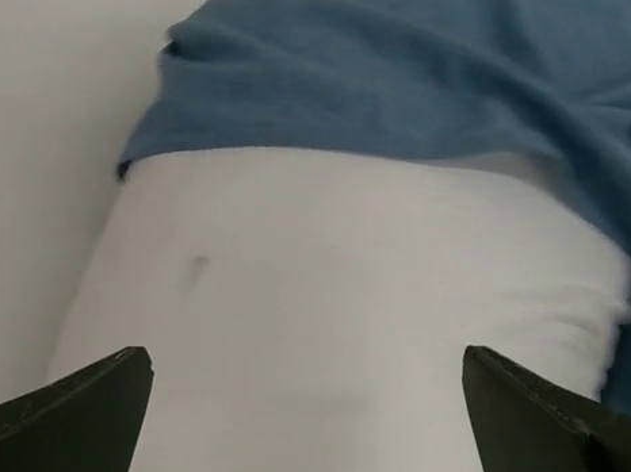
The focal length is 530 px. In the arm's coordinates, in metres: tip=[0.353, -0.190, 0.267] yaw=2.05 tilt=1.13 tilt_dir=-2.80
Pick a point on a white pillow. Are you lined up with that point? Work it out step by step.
White pillow: pixel (306, 292)
Spot straight below the gripper: (260, 376)
Offset right in the image: about 0.018 m
Offset up in the image: about 0.036 m
Image right, in the arm's axes = (cos(yaw), sin(yaw)) = (cos(2.05), sin(2.05)) = (-0.461, 0.887)
Image up, in the arm's axes = (-sin(yaw), cos(yaw)) = (-0.887, -0.461)
Move = offset right * image right + offset up * image up = 0.018 * (-0.461, 0.887) + 0.036 * (-0.887, -0.461) = (-0.040, -0.001) m
Goal = tip + move = (0.353, -0.190) + (-0.040, -0.001) = (0.313, -0.191) m
Distance to move = sqrt((-0.040)^2 + (-0.001)^2) = 0.040 m
Lined up (within 0.02 m)? 0.040 >= 0.02, so no
